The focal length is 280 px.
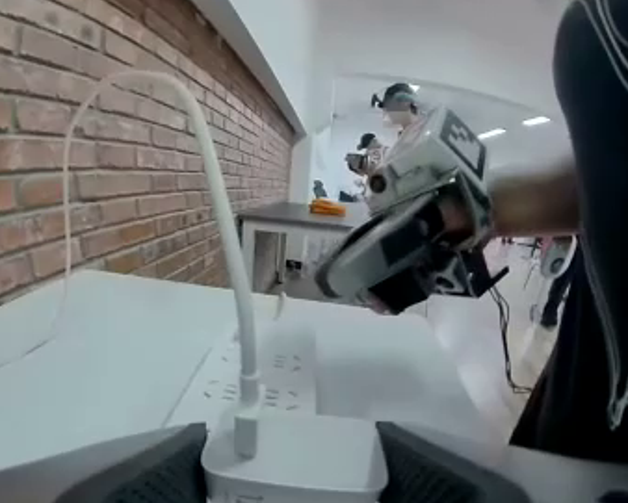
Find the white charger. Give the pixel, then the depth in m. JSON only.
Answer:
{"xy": [294, 496], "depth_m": 0.060}

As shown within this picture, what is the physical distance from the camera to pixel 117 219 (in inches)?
21.27

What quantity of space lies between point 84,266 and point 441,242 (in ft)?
1.95

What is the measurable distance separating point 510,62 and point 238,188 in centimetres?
322.0

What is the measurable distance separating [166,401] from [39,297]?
0.33 m

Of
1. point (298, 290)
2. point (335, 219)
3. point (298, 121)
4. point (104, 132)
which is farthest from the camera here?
point (298, 290)

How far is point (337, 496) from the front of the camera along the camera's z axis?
6.0cm

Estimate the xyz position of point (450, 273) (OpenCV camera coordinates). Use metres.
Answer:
(0.111, 0.016, 0.217)

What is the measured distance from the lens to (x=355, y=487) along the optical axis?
0.06m

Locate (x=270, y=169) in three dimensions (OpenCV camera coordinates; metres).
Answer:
(-0.304, -0.586, 1.965)

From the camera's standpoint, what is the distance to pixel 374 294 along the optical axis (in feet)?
0.72

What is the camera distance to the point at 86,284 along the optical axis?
1.245 feet

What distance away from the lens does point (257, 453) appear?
6.7cm

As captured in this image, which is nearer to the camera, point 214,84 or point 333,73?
point 214,84

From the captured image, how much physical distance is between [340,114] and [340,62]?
1143 millimetres

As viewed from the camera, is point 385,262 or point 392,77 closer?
point 385,262

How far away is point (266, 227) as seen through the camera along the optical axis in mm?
1392

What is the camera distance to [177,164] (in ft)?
2.55
